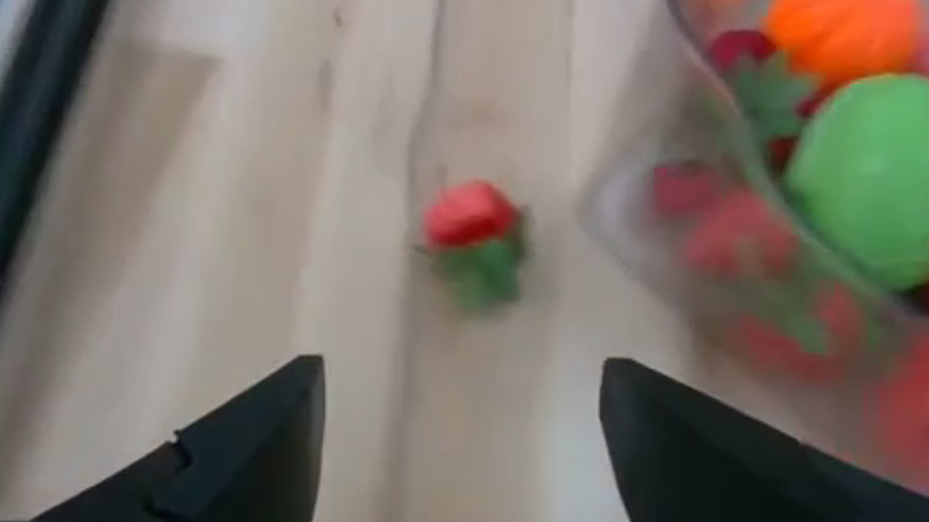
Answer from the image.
Query: Which object, the green fruit located at column 886, row 177 or the red strawberry located at column 470, row 216, has the smaller real-world dimensions?
Result: the red strawberry
Query: State whether the green fruit located at column 886, row 177 lies to the right or left of the red strawberry located at column 470, row 216 as seen in the image.
Result: right
